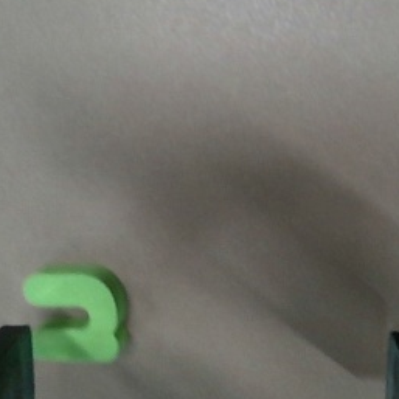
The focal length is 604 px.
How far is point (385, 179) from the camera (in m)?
0.150
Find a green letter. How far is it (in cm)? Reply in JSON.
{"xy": [109, 314], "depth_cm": 15.6}
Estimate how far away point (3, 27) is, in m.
0.155
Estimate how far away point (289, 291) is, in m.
0.156
